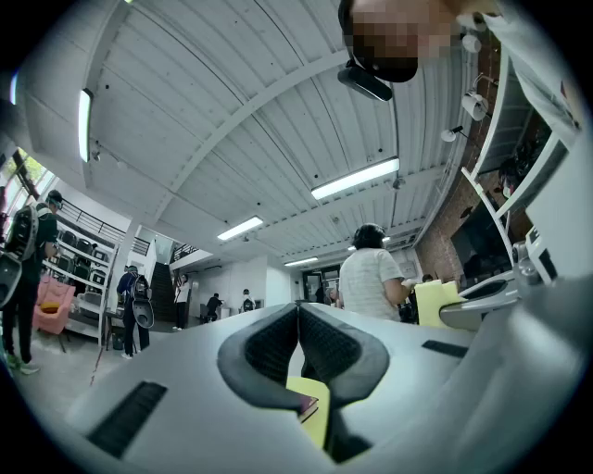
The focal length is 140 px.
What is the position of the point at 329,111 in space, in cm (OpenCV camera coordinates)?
(35.9, -133.2, 117.5)

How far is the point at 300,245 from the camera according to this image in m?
4.244

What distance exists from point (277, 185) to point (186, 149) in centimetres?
139.1

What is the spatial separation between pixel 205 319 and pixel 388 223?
20.564 ft

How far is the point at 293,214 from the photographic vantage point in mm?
2820

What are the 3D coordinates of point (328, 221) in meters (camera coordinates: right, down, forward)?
(0.749, -0.326, 3.135)

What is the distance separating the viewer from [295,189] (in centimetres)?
220.8

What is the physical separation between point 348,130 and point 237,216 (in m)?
2.418

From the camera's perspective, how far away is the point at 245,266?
4.537m

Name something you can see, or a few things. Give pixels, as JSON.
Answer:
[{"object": "staircase", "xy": [163, 287]}, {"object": "ribbed white ceiling", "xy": [232, 110]}]

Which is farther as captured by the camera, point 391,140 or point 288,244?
point 288,244

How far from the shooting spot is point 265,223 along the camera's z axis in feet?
9.967

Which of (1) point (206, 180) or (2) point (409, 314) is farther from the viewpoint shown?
(2) point (409, 314)

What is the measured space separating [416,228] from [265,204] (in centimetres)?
445.2

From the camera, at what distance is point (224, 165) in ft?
5.538

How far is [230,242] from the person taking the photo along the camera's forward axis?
371.9 cm

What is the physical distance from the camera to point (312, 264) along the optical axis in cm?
538.0

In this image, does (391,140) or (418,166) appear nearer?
(391,140)
